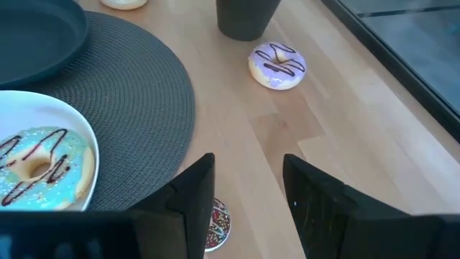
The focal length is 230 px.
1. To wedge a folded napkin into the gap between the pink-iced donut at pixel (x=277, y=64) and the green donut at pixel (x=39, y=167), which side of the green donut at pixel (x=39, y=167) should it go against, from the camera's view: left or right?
right
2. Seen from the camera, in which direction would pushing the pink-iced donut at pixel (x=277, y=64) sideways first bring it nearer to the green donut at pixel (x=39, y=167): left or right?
left
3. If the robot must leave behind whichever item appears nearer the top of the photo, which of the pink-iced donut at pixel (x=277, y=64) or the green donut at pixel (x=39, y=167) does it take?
the green donut
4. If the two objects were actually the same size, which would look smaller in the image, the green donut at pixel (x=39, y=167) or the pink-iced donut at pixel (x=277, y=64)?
the pink-iced donut
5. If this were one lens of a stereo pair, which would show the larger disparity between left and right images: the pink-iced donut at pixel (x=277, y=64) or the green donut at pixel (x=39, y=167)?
the green donut
